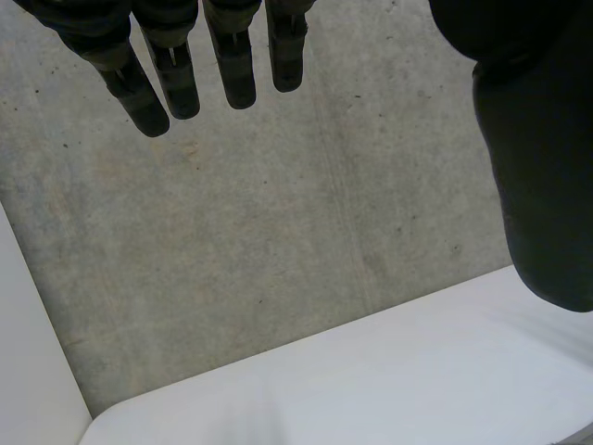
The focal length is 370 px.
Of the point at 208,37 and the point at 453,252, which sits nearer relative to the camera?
the point at 208,37

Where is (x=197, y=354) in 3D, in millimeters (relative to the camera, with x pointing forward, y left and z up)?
(696, 191, -248)

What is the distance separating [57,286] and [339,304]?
1.704ft

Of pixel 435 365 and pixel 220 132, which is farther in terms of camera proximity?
pixel 220 132

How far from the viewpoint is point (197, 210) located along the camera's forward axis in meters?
0.661

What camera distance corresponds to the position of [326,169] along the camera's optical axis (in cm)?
69.5

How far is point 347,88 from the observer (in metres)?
0.682

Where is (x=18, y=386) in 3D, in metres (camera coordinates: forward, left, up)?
(0.522, 0.404, -0.233)

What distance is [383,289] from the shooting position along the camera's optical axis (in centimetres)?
74.9

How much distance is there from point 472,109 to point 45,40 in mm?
780

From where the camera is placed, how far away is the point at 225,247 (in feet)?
2.229

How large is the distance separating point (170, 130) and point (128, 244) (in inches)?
8.49

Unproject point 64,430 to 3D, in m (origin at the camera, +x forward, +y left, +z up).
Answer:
(0.581, 0.376, -0.331)

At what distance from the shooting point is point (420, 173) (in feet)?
2.397

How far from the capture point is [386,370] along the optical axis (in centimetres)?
56.8

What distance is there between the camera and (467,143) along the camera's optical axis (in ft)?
2.430

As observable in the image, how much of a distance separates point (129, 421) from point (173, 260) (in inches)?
11.05

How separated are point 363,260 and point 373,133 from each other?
0.249m

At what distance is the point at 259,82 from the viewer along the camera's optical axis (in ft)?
2.139

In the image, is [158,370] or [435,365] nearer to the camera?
[435,365]

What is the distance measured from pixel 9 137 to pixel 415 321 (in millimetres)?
770
